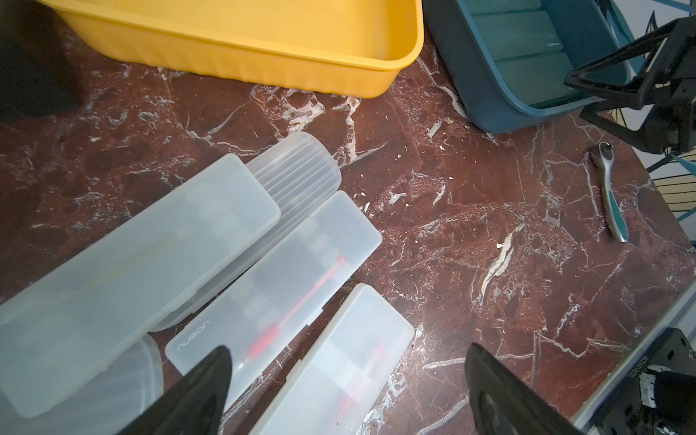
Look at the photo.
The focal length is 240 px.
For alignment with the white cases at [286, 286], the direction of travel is left.
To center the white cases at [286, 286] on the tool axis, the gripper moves 0.056 m to the left and 0.068 m down.
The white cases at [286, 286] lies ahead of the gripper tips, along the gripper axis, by 0.111 m.
